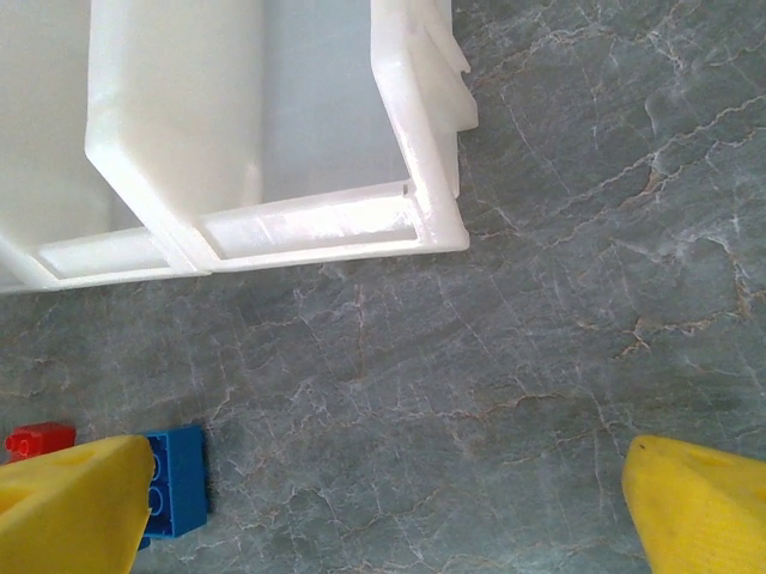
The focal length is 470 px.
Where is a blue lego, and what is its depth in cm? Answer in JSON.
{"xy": [176, 490], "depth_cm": 21.8}
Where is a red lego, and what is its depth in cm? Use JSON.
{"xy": [30, 441], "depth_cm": 27.3}
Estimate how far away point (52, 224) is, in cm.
25.9
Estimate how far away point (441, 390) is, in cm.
18.6
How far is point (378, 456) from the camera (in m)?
0.20
